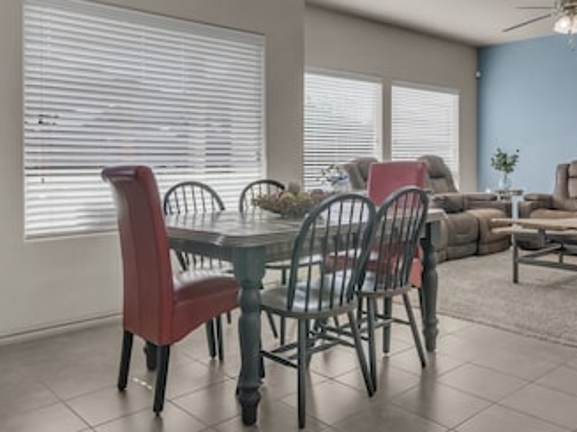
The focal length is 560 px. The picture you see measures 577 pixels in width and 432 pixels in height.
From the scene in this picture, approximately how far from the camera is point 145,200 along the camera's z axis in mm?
2189

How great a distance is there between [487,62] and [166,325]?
6925 mm

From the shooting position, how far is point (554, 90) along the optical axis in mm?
7027

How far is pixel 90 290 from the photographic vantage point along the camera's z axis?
3.61 metres

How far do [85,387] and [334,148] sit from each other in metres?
4.24

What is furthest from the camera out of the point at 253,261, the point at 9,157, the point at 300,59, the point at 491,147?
the point at 491,147

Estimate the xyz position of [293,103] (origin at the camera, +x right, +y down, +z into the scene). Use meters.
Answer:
(0.05, -0.94, 4.60)

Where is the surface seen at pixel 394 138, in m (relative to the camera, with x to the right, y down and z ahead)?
(1.34, -0.98, 6.90)

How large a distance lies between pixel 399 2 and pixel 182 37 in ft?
8.97

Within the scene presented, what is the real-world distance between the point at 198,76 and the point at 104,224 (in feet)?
4.11

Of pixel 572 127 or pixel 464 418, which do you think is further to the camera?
pixel 572 127

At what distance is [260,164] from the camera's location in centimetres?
448

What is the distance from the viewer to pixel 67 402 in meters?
2.48

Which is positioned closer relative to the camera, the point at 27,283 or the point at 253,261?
the point at 253,261

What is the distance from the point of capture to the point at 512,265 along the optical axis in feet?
16.2

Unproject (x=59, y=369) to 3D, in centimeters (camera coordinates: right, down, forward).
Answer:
(-114, 76, 288)

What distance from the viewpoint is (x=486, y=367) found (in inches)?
108

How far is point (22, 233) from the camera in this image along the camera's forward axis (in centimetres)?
333

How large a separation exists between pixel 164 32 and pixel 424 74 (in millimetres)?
4192

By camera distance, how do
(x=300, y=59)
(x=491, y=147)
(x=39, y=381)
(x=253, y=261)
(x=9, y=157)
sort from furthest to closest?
(x=491, y=147), (x=300, y=59), (x=9, y=157), (x=39, y=381), (x=253, y=261)

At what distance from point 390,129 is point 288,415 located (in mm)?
5033

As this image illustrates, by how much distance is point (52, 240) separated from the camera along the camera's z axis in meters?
3.44

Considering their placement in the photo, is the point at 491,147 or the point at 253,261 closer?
the point at 253,261
